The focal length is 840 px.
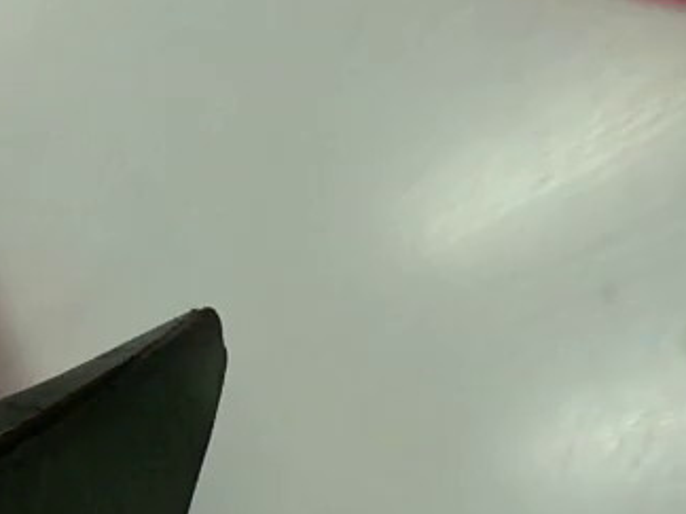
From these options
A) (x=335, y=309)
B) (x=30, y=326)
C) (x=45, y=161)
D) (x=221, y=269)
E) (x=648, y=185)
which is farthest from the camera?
(x=30, y=326)

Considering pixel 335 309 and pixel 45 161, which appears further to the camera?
pixel 45 161

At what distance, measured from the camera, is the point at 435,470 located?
411mm

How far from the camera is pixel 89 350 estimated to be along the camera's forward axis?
0.56m

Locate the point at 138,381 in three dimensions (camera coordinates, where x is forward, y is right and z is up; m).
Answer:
(0.122, -0.028, -0.017)

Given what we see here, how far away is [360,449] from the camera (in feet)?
1.44

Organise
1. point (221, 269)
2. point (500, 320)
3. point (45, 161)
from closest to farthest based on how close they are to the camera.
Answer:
point (500, 320) < point (221, 269) < point (45, 161)

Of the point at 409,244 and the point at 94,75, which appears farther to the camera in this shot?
the point at 94,75

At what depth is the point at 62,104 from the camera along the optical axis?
0.50 m

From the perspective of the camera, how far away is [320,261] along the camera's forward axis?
16.34 inches

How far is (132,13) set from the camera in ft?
1.45

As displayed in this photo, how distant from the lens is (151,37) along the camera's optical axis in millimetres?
440

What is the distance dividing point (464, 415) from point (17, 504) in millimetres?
313

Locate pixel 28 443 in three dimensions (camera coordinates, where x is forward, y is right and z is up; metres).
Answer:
(0.096, -0.033, -0.020)

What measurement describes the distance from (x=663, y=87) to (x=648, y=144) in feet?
0.07

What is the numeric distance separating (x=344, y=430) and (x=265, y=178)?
136 millimetres

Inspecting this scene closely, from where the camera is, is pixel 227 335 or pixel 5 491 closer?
pixel 5 491

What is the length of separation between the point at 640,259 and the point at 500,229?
0.201ft

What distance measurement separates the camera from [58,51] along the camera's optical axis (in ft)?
1.61

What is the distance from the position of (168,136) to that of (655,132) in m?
0.26

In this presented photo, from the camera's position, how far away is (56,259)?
55.5cm

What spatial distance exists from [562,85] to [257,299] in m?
0.21

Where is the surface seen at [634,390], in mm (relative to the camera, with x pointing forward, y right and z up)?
(329, 119, -55)
